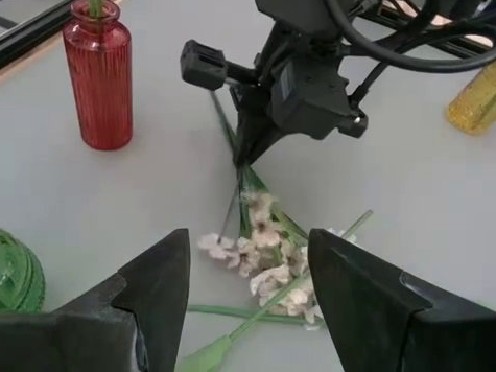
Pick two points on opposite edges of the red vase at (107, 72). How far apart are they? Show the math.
Actual size: about 5.0 cm
Opposite edges: (71, 79), (130, 69)
Size in the image = sqrt((130 - 71)^2 + (79 - 69)^2) = 60 px
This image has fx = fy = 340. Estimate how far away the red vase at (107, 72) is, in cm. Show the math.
Distance from the camera = focal length * actual size / size in the image = 340 * 5.0 / 60 = 28.3 cm
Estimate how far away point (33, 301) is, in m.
0.211
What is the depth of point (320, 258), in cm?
9.5
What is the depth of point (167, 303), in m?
0.077
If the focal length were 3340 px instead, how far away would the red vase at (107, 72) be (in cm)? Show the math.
Distance from the camera = focal length * actual size / size in the image = 3340 * 5.0 / 60 = 278.3 cm
